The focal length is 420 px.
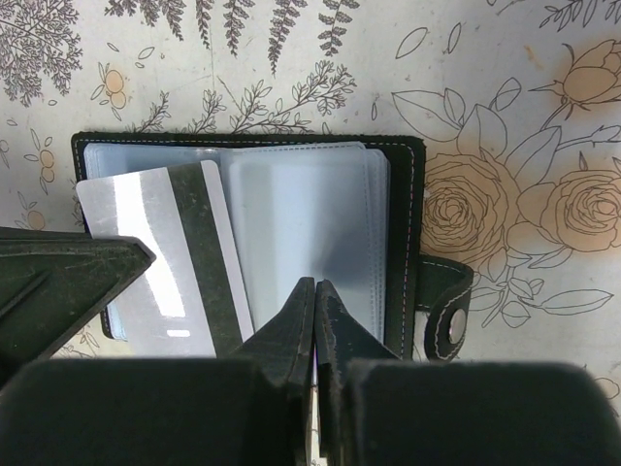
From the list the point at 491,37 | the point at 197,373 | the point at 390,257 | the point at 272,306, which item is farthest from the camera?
the point at 272,306

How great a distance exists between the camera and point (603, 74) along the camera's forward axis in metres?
0.119

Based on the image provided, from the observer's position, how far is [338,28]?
14.4 cm

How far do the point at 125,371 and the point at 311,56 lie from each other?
0.454 ft

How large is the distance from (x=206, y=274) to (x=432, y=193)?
0.318 feet

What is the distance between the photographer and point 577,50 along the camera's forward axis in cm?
12.0

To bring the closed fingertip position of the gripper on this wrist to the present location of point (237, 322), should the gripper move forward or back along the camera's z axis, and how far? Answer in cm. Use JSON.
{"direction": "forward", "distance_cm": 3.4}

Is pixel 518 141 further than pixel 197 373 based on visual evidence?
Yes

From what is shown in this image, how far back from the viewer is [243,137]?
0.165 metres

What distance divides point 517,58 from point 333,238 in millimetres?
83

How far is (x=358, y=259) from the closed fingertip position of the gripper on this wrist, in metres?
0.020

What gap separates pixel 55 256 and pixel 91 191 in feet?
0.093

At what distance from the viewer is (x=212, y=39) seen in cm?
16.3

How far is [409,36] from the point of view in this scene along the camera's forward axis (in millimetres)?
136

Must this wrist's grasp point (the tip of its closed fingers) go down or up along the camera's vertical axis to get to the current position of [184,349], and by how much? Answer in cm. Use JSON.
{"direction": "down", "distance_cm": 3.4}

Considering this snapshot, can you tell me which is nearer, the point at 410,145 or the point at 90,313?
the point at 410,145

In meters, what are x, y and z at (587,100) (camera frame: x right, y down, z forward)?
(0.082, -0.039, 0.121)

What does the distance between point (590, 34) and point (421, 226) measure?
74 mm

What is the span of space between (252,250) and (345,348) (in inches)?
3.67

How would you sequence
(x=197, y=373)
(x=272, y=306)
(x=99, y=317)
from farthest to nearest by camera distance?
(x=99, y=317) > (x=272, y=306) > (x=197, y=373)

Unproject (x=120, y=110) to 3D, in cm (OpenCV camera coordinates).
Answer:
(-8.4, -5.4, 18.7)

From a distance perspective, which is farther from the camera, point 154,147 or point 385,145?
point 154,147

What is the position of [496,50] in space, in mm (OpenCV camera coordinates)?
(57, -56, 128)

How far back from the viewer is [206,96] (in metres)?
0.170

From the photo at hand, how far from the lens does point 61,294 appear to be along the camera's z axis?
0.162 meters

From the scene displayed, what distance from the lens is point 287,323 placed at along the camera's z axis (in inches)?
3.93

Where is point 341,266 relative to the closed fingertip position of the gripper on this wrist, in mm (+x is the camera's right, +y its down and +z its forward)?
(10, -7, 9)
